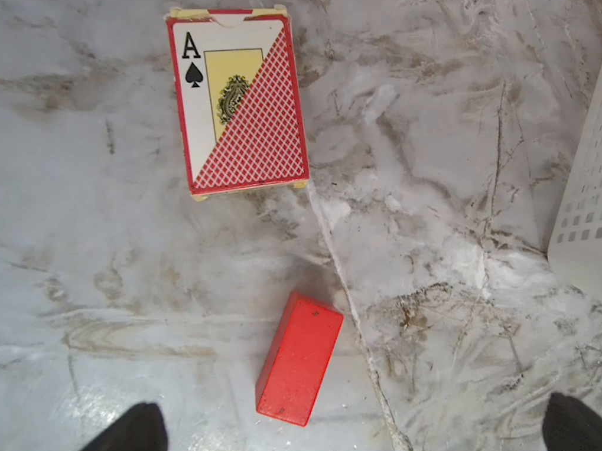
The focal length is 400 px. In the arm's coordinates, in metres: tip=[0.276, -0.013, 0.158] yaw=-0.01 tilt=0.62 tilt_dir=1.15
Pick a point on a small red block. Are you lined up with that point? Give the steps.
Small red block: at (305, 339)
Spot straight below the gripper: (294, 320)
Error right in the image ≈ 0.005 m
Error up in the image ≈ -0.009 m
Image right, in the arm's axes = (cos(yaw), sin(yaw)) = (cos(-0.01), sin(-0.01)) = (1.000, -0.010)
Image up, in the arm's axes = (-sin(yaw), cos(yaw)) = (0.010, 1.000)
Move = error right × image right + error up × image up = 0.005 × (1.000, -0.010) + (-0.009) × (0.010, 1.000) = (0.005, -0.009) m
New position = tip + move = (0.276, -0.013) + (0.005, -0.009) = (0.281, -0.022) m
Length of the move = √(0.005² + (-0.009)²) = 0.010 m
Lined up (within 0.02 m)? 0.010 < 0.02, so yes
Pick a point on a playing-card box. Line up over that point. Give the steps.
Playing-card box: at (234, 54)
Spot straight below the gripper: (294, 320)
Error right in the image ≈ -0.034 m
Error up in the image ≈ 0.134 m
Image right, in the arm's axes = (cos(yaw), sin(yaw)) = (cos(-0.01), sin(-0.01)) = (1.000, -0.010)
Image up, in the arm's axes = (-sin(yaw), cos(yaw)) = (0.010, 1.000)
Move = error right × image right + error up × image up = -0.034 × (1.000, -0.010) + 0.134 × (0.010, 1.000) = (-0.033, 0.134) m
New position = tip + move = (0.276, -0.013) + (-0.033, 0.134) = (0.243, 0.121) m
Length of the move = √((-0.033)² + 0.134²) = 0.138 m
Lined up already (within 0.02 m)? 0.138 ≥ 0.02, so no
